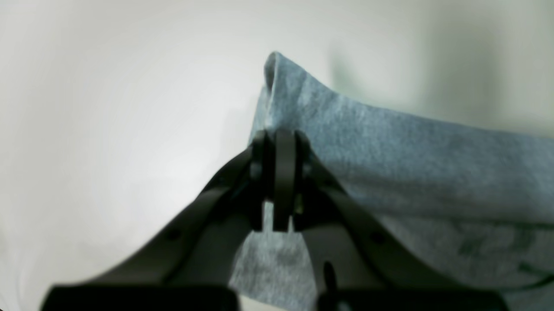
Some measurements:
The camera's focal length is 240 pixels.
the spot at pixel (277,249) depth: 193 millimeters
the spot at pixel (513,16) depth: 197 millimeters
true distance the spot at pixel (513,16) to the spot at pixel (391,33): 105 millimeters
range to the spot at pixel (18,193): 223 millimeters
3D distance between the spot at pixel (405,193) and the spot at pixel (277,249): 112 millimeters
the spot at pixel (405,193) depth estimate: 185 millimeters
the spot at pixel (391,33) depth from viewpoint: 202 millimeters
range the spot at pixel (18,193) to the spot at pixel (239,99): 235 millimeters
